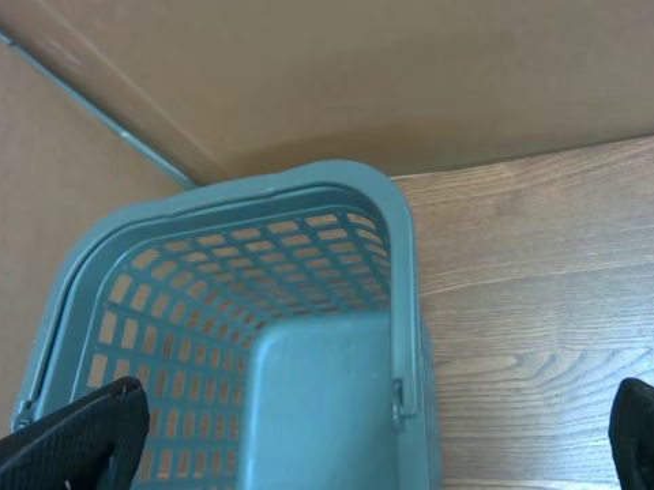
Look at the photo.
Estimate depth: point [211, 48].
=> I'd estimate 0.506 m.
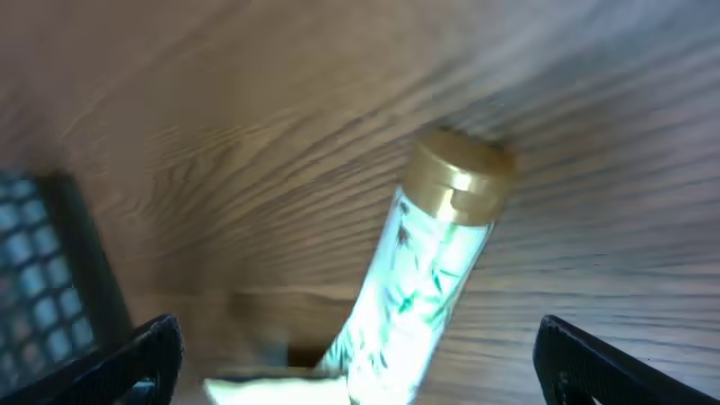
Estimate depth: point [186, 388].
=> I'd estimate 0.428 m.
